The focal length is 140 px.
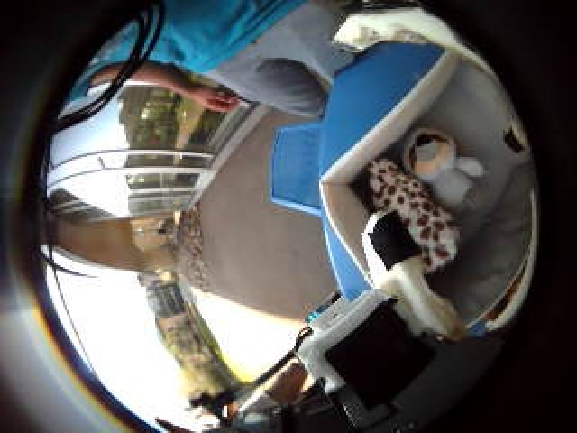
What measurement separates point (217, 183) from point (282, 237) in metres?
1.946

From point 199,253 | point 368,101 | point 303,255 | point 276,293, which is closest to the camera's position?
point 368,101

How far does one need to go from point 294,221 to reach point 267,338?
8.032 feet

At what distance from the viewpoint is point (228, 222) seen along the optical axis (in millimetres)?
2401

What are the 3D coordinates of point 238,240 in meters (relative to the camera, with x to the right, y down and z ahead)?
(-0.794, 0.460, 2.191)

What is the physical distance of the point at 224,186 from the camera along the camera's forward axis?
237.4 cm

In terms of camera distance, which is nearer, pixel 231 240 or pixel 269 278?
pixel 269 278

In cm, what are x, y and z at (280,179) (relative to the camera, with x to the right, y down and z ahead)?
(-3.9, -20.3, 81.8)

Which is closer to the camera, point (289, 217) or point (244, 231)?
point (289, 217)

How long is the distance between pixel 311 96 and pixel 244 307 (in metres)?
3.290

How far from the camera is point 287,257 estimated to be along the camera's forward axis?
58.80 inches

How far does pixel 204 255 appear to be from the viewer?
12.527 ft

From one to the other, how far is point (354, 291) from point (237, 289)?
289.2 cm

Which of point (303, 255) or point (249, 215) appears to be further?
point (249, 215)

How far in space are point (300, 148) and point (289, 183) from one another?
20.1 centimetres

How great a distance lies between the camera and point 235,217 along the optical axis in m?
2.191

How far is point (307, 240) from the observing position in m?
1.301

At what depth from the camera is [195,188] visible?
9.441 feet

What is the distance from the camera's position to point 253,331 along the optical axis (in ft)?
7.730

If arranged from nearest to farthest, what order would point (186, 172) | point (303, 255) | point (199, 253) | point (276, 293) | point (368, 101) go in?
point (368, 101), point (303, 255), point (276, 293), point (186, 172), point (199, 253)

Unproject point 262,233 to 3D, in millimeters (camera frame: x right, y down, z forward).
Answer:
(-315, 264, 1747)

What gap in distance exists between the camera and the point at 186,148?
5.629 feet

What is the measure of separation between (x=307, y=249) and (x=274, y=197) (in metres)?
0.703
